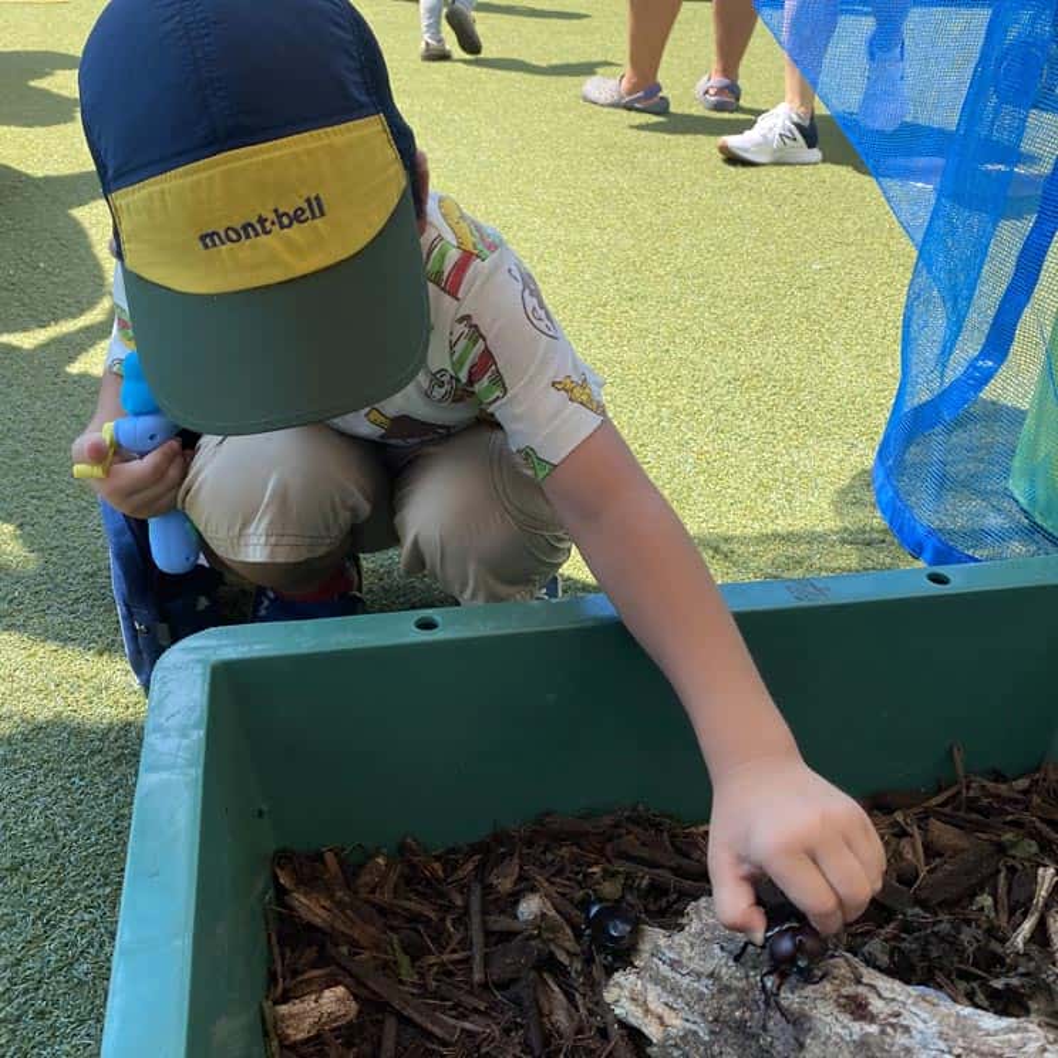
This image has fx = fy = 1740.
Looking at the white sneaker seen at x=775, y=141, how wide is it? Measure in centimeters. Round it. 10
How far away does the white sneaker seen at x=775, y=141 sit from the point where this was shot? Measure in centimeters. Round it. 315
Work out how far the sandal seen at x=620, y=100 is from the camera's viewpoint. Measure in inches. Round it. 141
